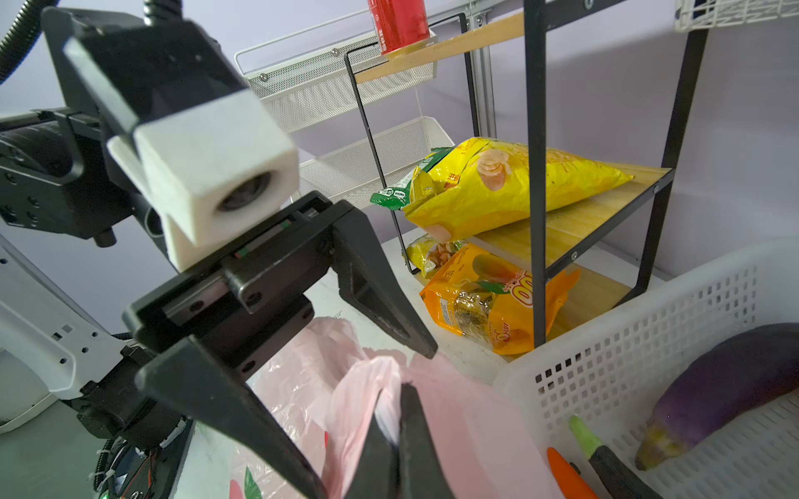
Would a small rightward shift of the gripper, as seen by the wrist camera, take it toward or away from the eggplant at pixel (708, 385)?
1. away from
2. toward
2. toward
Nudging the eggplant sideways with fingers on its left side in the camera's view: toward the gripper or away from the gripper?
1. toward the gripper
2. away from the gripper
2. away from the gripper
